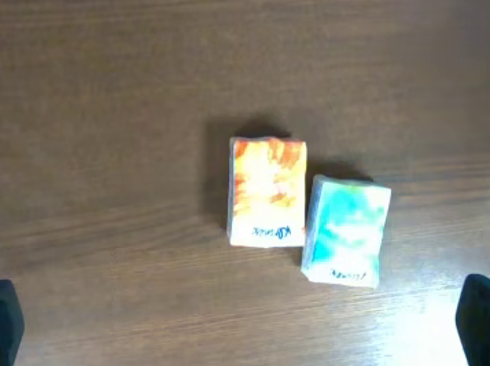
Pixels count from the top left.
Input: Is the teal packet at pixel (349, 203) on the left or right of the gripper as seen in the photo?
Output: Right.
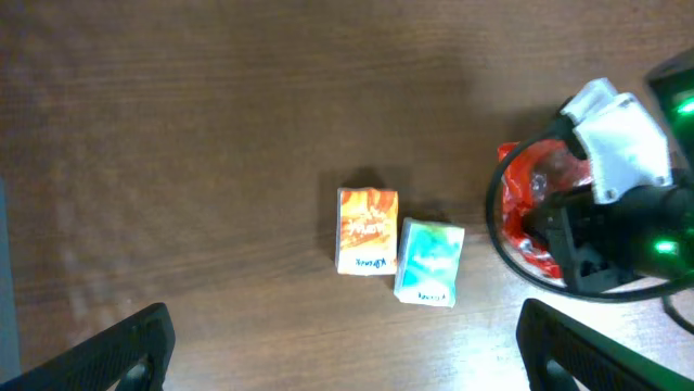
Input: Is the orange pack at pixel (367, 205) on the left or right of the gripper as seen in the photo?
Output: Right.
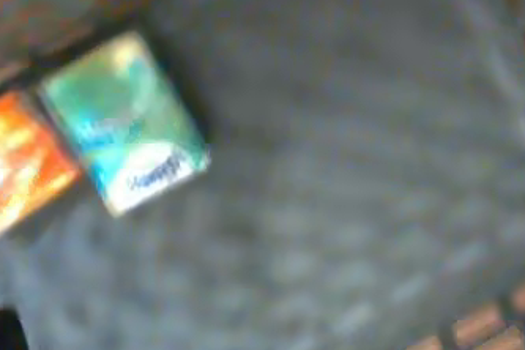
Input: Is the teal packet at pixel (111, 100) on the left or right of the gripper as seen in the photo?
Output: Left.
